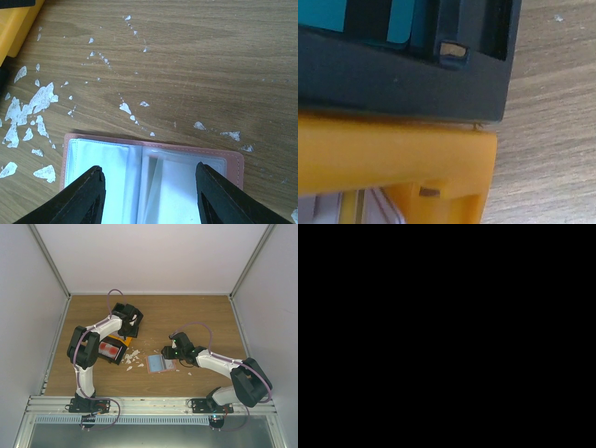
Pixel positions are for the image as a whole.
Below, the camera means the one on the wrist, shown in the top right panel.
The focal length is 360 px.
how far between the orange bin located at [327, 155] and the dark tray located at [327, 72]

1.1 centimeters

How far from the camera would you say the spot at pixel [467, 116] is?
Options: 3.8 centimeters | 7.4 centimeters | 14.4 centimeters | 28.0 centimeters

7.4 centimeters

What's the camera's distance to the dark tray located at [327, 72]?
Options: 1.8 centimeters | 6.9 centimeters | 4.4 centimeters | 2.8 centimeters

4.4 centimeters

Is the distance from the camera to the spot at pixel [504, 56] smaller than the distance from the camera to the orange bin located at [327, 155]?
Options: Yes | No

No

Which is nearest the camera out of the spot at pixel [528, 50] and the spot at pixel [305, 167]?
Options: the spot at pixel [528, 50] | the spot at pixel [305, 167]

the spot at pixel [305, 167]

how far away is the spot at pixel [484, 113] from the camera in this shot
Options: 2.7 centimeters | 4.7 centimeters | 8.0 centimeters | 1.6 centimeters

8.0 centimeters

How much distance lies between the spot at pixel [372, 151] and the spot at pixel [517, 95], point to point?
Options: 8.0 centimeters | 13.8 centimeters | 23.9 centimeters

8.0 centimeters

Say whether the spot at pixel [372, 151] sits closer to the lens than the spot at pixel [517, 95] does.
Options: No | Yes

Yes

